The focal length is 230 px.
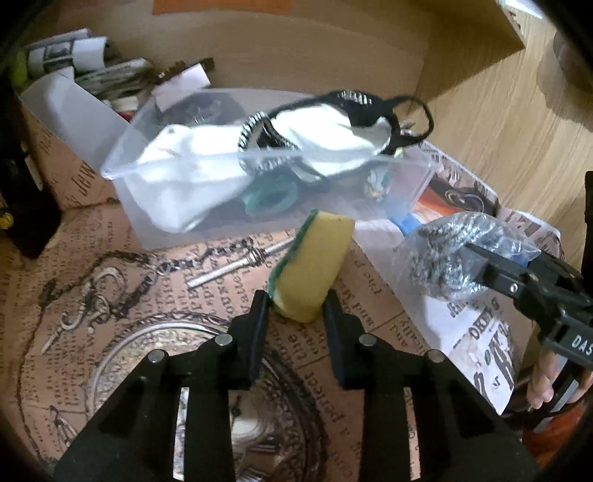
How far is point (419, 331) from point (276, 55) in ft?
1.309

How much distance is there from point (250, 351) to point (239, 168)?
9.4 cm

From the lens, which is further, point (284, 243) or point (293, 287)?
point (284, 243)

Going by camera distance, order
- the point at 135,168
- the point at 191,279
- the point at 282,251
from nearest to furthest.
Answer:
the point at 135,168 < the point at 191,279 < the point at 282,251

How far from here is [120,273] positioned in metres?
0.126

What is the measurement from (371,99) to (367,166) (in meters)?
0.052

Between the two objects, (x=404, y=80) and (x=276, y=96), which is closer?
(x=276, y=96)

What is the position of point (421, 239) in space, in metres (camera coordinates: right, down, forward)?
(0.063, 0.000, 0.102)

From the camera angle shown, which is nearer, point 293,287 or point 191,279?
point 293,287

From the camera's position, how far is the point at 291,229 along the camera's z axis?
183mm

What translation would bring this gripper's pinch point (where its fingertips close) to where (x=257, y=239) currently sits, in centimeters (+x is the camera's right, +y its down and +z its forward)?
(-2.9, -3.4, 4.0)

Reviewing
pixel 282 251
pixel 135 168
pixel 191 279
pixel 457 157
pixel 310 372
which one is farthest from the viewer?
pixel 457 157

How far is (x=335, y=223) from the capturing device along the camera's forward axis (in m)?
0.138

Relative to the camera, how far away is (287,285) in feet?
0.368

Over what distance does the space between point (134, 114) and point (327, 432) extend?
1.067 feet

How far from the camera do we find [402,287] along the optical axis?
16.3 centimetres

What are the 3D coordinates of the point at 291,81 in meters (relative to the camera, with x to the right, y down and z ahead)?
(-0.007, -0.264, 0.316)

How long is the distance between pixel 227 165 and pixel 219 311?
3.38 inches

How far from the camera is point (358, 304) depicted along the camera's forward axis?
0.147 m

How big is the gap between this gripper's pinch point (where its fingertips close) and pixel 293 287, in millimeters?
21

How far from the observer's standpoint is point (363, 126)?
0.151 meters

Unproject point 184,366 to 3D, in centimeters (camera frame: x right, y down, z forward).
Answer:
(-4.1, 4.6, 6.6)

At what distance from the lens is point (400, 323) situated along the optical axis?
0.462 feet

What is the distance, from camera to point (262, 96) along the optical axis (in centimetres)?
22.6

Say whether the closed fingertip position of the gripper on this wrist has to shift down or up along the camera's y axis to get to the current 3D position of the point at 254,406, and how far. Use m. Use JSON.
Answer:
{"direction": "down", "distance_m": 0.051}

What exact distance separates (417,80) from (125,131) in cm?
54.1

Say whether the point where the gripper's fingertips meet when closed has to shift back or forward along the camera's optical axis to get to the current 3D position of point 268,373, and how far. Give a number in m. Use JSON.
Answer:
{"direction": "back", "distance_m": 0.024}
